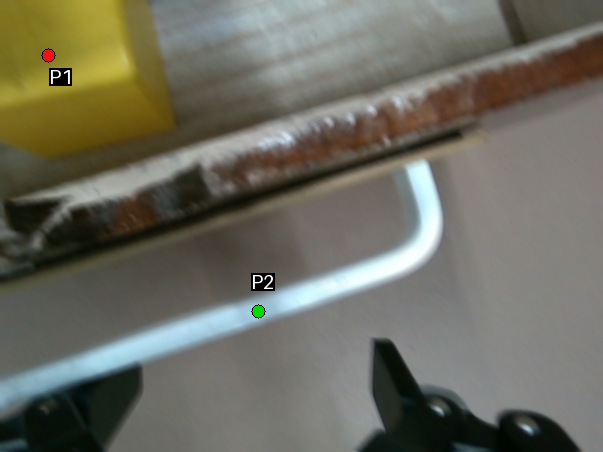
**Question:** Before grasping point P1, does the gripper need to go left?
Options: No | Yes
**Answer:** Yes

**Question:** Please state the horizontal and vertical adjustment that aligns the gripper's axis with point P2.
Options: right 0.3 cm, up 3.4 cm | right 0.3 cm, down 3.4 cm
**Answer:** right 0.3 cm, up 3.4 cm

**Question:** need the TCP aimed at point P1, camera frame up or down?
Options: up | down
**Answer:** up

